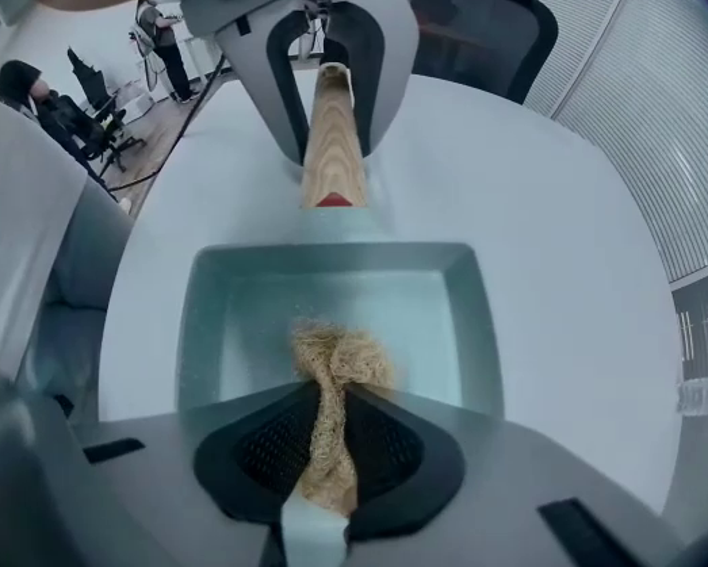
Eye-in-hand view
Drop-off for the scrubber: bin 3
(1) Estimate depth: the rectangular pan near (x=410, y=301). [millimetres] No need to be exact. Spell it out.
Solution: one hundred thirty-one millimetres
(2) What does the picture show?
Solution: Two grippers work over a white table, one holding a pan by its wooden handle and the other holding a tan fibrous scrubber against the pan's inside.
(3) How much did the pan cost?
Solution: Can't tell from the photo.
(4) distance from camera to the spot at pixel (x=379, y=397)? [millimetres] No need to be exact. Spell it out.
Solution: eighty-eight millimetres
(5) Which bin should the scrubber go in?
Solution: Bin 3.
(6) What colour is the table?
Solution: White.
